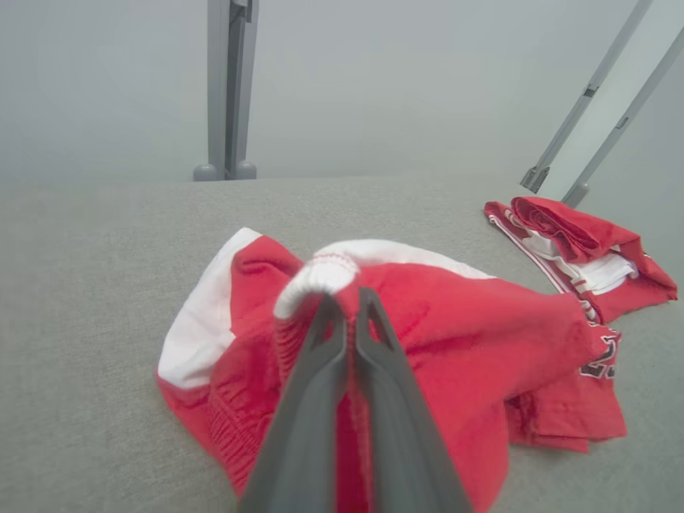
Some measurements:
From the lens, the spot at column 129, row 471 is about 158 millimeters away.
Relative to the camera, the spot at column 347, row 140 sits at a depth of 745 millimeters.
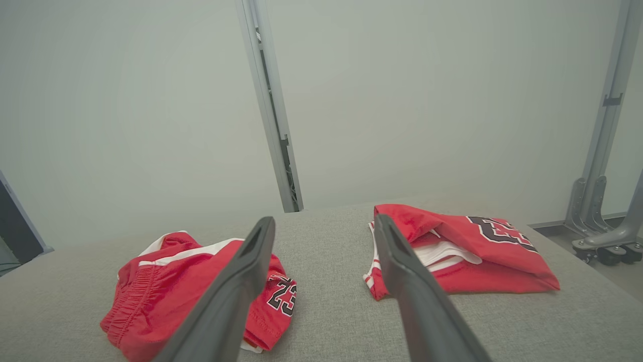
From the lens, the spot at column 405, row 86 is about 718 millimeters away.
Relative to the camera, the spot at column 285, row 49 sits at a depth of 695 millimeters.
